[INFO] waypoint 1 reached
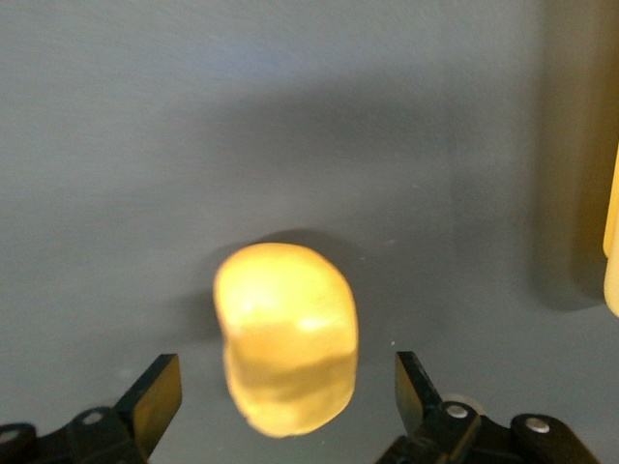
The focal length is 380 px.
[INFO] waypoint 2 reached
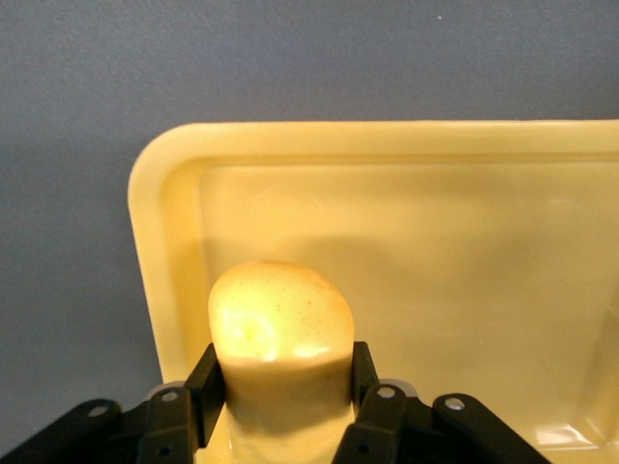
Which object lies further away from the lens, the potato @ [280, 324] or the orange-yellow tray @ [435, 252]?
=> The orange-yellow tray lies farther out.
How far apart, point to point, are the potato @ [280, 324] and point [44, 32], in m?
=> Somewhere around 0.167m.
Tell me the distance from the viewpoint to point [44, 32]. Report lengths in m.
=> About 0.167m.
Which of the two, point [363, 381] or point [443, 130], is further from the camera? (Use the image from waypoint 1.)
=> Point [363, 381] is further away.
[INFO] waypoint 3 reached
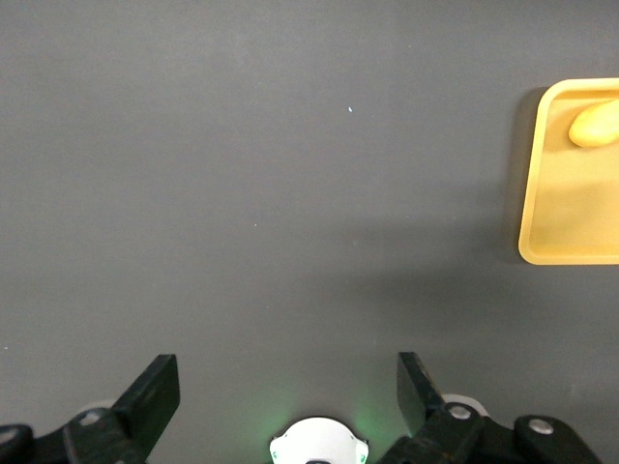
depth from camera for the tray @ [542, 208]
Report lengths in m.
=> Somewhere near 0.558m.
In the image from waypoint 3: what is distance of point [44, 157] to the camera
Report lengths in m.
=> The camera is 0.573m from point [44, 157].
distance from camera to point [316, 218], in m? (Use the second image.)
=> Depth: 0.197m.
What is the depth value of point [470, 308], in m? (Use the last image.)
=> 0.618m, roughly.
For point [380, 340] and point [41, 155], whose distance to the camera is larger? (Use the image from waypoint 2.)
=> Point [380, 340], by depth.
